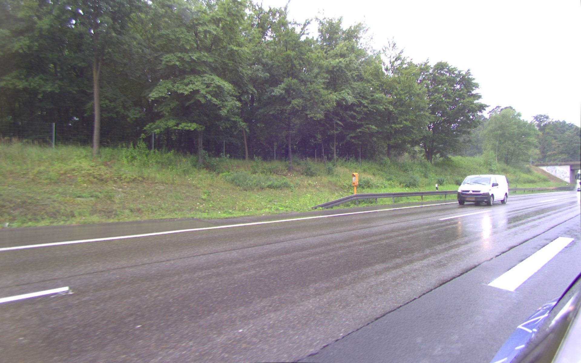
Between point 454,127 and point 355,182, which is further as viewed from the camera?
point 454,127

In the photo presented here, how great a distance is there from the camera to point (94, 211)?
1093 cm

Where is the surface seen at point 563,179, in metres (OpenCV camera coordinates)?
(60.74, 0.38, 65.92)

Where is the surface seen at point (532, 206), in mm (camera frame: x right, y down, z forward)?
(13924, 1573, 17018)

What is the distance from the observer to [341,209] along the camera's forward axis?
1576 centimetres

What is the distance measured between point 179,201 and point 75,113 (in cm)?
1228

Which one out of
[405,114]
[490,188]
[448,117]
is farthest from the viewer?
[448,117]

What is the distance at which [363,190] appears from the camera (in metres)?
22.5

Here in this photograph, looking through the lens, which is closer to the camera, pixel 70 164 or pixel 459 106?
pixel 70 164

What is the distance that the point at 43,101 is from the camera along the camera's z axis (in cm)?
1593

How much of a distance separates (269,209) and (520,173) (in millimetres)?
59814

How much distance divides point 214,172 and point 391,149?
2941cm

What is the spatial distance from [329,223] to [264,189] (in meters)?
7.55

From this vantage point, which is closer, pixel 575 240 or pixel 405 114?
pixel 575 240

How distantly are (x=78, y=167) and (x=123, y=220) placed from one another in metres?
4.25

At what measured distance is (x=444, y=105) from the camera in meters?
35.8

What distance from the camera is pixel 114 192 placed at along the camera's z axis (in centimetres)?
1222

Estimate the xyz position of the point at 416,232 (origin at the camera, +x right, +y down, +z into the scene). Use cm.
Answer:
(377, 152, 874)

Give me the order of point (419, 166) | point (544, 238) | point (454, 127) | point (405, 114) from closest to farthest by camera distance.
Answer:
point (544, 238) < point (405, 114) < point (419, 166) < point (454, 127)

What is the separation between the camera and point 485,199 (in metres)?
18.6

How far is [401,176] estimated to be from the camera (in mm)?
28364

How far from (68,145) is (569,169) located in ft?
307

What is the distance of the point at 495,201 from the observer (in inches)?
739
